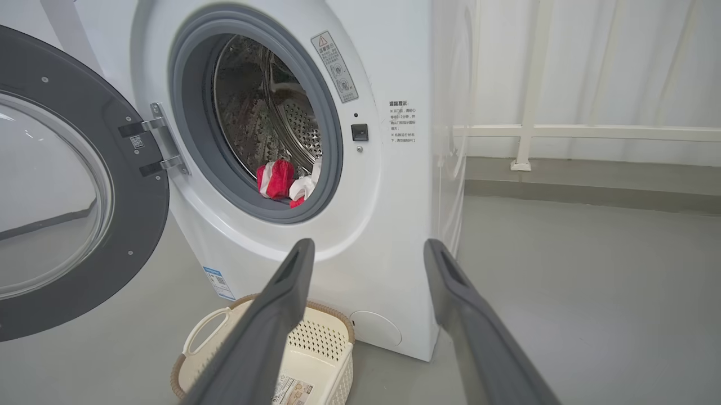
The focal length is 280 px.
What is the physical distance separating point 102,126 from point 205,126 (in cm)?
14.8

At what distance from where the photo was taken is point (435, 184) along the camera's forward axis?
34.0 centimetres

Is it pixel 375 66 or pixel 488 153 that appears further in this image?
pixel 488 153

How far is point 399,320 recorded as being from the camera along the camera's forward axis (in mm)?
477

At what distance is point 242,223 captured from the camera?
54.1 cm

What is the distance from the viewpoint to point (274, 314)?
73mm

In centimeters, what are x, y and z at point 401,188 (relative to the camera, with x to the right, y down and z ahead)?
(5.0, -4.6, 33.9)

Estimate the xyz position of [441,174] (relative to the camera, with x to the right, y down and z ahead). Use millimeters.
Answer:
(107, -67, 364)

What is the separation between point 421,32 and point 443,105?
0.302ft

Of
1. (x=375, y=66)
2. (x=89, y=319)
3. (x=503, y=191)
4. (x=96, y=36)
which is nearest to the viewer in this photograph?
(x=375, y=66)

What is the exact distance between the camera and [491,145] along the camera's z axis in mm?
1162

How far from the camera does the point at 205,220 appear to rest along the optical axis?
0.557m

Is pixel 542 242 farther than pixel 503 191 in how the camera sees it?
No

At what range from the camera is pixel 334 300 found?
522 mm

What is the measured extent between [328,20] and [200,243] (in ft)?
1.738

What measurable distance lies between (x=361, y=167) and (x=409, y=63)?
0.137 meters

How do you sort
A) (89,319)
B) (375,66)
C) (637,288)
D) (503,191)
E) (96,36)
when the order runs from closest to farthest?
(375,66) → (96,36) → (637,288) → (89,319) → (503,191)

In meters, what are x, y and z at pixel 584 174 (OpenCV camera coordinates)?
(0.810, -0.185, 0.982)

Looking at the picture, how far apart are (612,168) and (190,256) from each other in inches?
62.02

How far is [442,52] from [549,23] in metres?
0.856

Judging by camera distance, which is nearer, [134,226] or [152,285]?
[134,226]

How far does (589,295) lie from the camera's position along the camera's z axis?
62.3 cm

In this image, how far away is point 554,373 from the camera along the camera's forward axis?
0.486 m
